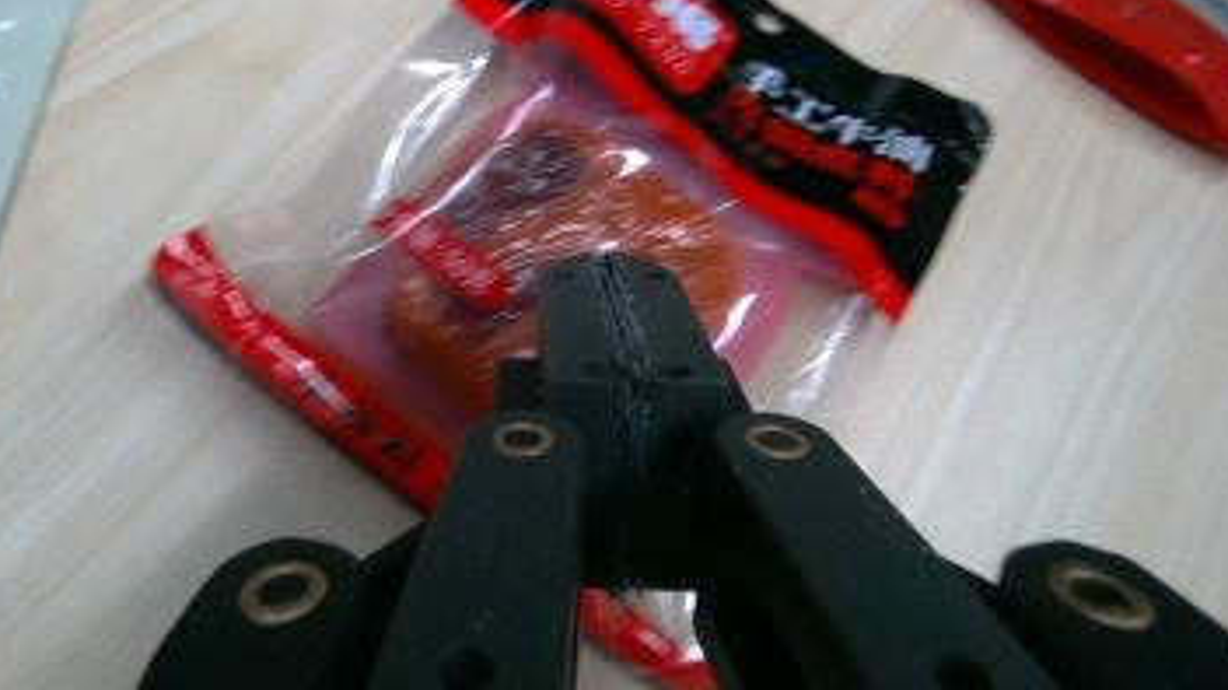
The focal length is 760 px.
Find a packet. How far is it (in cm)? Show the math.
Location: (614, 110)
Opposite edges: (348, 450), (813, 35)
Span in pixels = sqrt((813 - 348)**2 + (450 - 35)**2) = 623 px
True span ~ 13.2 cm
Distance = focal length * true span / span in pixels = 760 * 13.2 / 623 = 16.1 cm
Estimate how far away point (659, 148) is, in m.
0.159
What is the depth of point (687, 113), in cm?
16.1
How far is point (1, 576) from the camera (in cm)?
12.5
